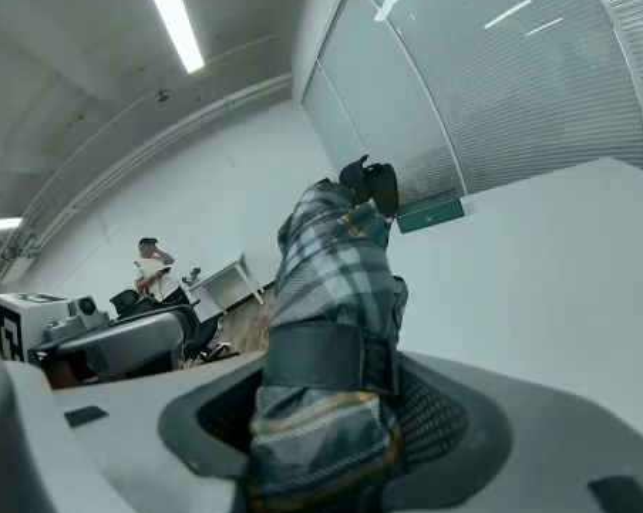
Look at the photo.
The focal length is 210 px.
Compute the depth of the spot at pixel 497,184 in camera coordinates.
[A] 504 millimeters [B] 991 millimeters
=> B
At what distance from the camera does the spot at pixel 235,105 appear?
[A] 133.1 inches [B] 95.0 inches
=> B
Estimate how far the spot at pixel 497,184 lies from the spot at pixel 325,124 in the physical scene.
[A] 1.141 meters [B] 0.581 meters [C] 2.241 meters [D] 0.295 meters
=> C
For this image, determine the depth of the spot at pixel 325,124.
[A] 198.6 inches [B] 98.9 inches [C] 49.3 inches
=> B
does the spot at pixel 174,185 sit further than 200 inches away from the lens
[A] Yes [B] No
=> B
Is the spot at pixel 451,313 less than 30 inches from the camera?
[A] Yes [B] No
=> A
